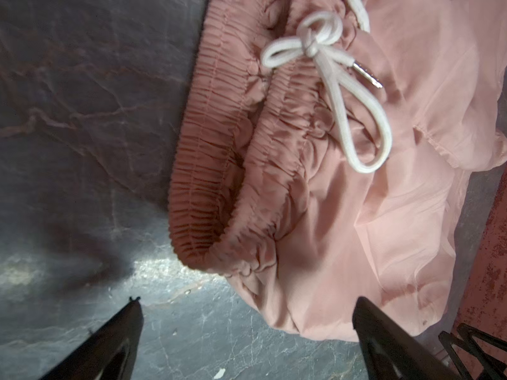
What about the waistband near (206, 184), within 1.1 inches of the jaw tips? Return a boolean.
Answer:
false
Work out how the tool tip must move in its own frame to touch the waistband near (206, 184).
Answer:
0.9 inches left, then 1.4 inches up, then 1.9 inches forward
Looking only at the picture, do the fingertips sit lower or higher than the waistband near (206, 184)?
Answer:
lower
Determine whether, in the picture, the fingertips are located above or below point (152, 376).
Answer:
above
